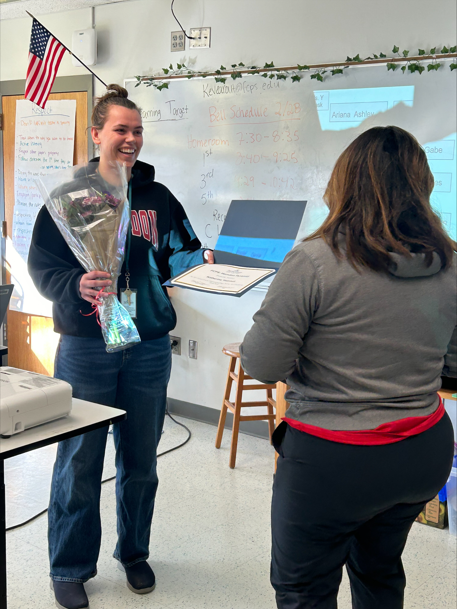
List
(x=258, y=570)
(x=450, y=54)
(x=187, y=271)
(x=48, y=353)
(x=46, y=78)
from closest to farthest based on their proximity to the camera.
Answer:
(x=187, y=271) < (x=258, y=570) < (x=450, y=54) < (x=46, y=78) < (x=48, y=353)

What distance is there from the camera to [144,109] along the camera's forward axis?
3.89 m

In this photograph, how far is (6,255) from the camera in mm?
4652

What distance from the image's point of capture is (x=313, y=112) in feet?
10.7

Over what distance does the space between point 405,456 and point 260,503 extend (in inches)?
67.8

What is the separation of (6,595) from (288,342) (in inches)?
47.3

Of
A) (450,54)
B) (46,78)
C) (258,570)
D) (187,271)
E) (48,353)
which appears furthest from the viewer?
(48,353)

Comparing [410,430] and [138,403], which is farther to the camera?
[138,403]

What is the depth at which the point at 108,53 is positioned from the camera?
3.98 metres

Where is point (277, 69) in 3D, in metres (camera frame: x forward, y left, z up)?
(3.33, -0.29, 1.38)

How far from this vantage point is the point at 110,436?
3.60 m

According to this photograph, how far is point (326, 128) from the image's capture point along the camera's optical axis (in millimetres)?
3236

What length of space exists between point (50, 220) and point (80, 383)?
529 mm

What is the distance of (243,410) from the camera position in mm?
3756

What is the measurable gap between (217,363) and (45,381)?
2454 millimetres

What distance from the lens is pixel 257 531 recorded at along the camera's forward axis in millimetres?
2477

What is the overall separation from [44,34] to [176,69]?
2.73 ft

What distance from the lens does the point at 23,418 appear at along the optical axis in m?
1.26

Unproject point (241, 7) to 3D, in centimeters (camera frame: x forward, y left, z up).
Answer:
(343, -8, 181)

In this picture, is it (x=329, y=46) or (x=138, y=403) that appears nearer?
(x=138, y=403)

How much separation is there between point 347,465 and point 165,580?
4.20 ft

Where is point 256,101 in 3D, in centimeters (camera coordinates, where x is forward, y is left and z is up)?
(344, -17, 123)

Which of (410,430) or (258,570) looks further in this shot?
(258,570)
